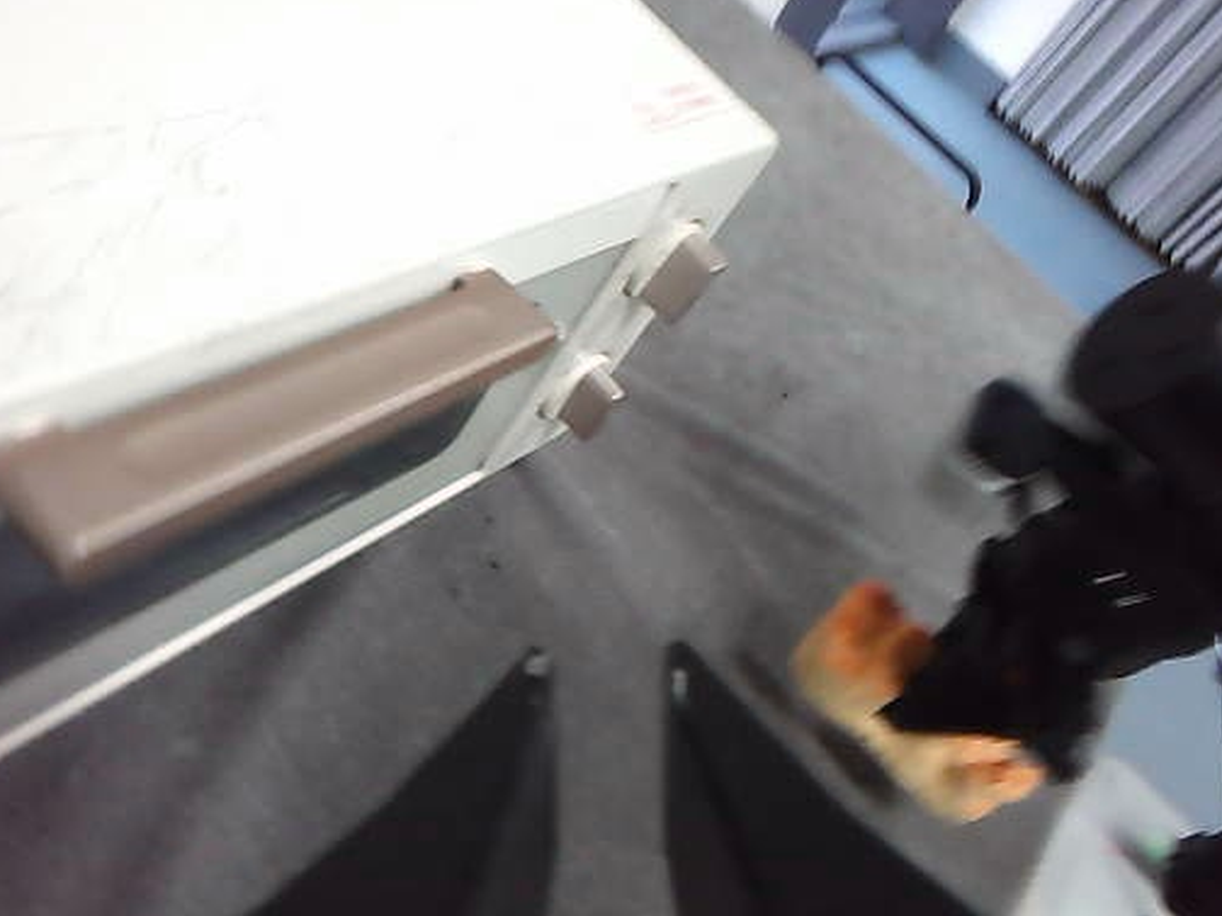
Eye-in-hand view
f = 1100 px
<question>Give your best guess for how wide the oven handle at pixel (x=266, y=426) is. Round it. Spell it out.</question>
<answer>Three centimetres.</answer>
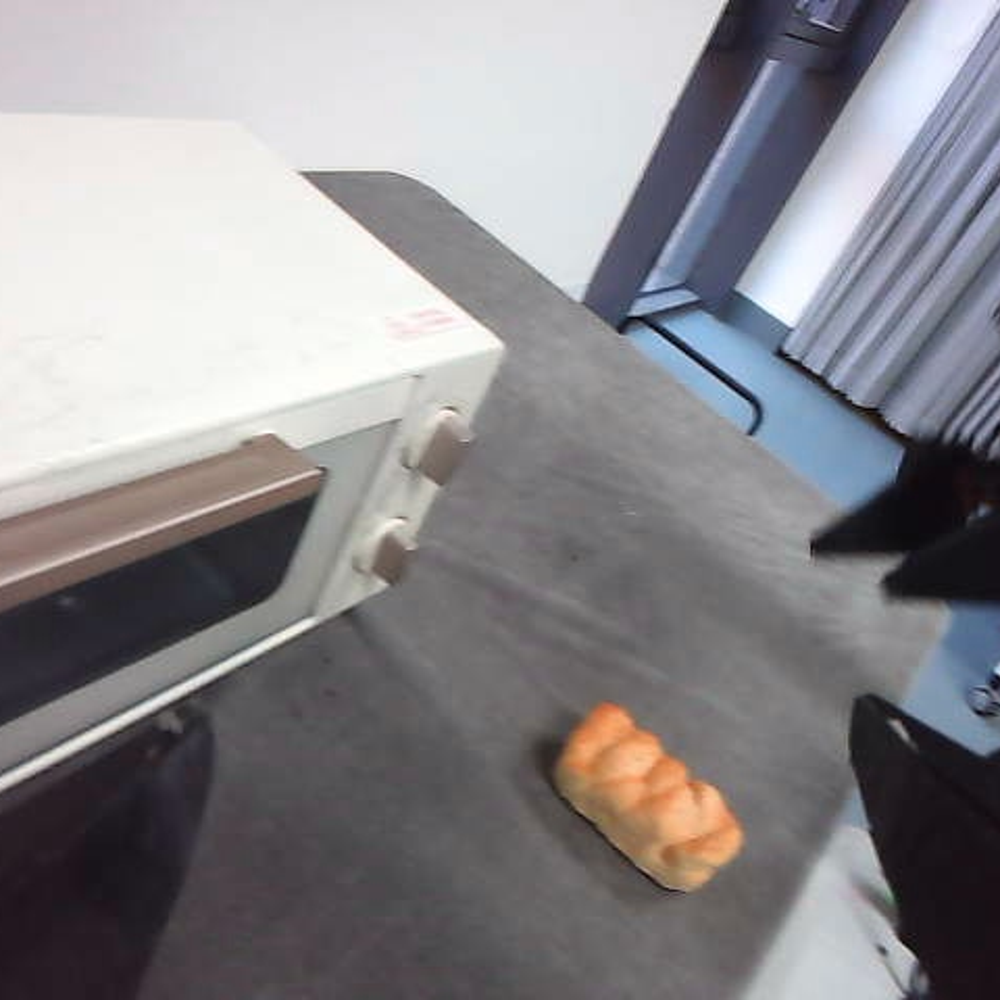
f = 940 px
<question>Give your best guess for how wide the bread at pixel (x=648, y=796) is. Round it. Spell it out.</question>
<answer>Six centimetres.</answer>
